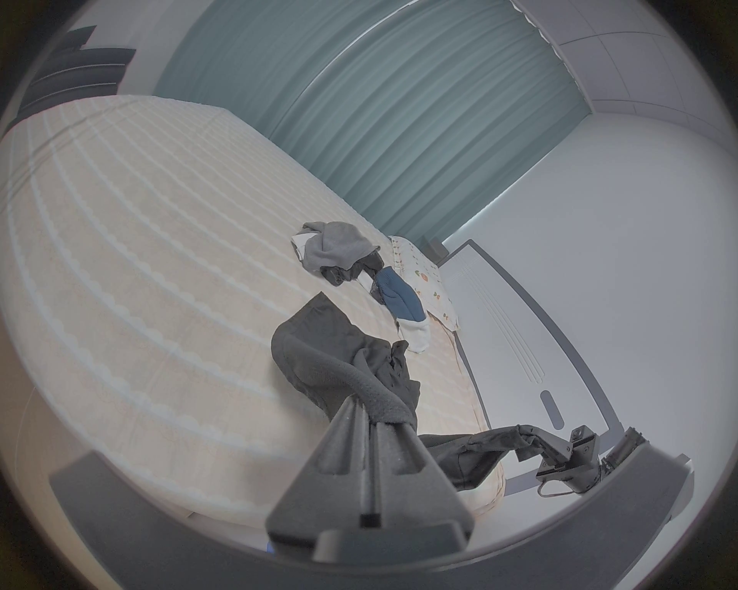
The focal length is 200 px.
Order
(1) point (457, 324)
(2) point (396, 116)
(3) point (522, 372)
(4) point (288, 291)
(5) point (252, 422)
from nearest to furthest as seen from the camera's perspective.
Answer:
1. (5) point (252, 422)
2. (4) point (288, 291)
3. (3) point (522, 372)
4. (1) point (457, 324)
5. (2) point (396, 116)

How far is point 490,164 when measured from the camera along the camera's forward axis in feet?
4.301

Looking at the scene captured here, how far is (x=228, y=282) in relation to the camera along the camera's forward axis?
0.300m

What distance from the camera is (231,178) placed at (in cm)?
47.5

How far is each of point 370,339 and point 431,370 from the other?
1.027 ft

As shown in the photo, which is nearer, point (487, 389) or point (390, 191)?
point (487, 389)

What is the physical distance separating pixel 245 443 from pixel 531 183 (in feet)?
6.736

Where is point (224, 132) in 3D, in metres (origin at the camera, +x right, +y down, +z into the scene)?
(-0.656, -0.741, 0.622)

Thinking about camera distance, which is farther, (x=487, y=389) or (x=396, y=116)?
(x=396, y=116)

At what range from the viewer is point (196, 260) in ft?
0.894

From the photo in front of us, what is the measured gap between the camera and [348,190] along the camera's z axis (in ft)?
4.919

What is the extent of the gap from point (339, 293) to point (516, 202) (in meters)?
1.567

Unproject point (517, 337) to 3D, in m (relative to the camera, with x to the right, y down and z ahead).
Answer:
(0.661, 0.190, 0.738)

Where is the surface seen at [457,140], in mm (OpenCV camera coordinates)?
(697, -1194, 1227)

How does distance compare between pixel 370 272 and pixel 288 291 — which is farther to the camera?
pixel 370 272

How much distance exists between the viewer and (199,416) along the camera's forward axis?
0.533ft

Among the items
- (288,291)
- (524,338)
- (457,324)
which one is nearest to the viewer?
(288,291)

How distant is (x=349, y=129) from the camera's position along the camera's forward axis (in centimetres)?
121.6

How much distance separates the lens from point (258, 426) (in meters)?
0.205

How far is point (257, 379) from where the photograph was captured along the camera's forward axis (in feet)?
0.809

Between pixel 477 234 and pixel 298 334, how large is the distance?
1.549 meters

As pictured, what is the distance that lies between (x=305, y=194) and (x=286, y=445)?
893 millimetres

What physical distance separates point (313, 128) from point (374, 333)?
1583mm
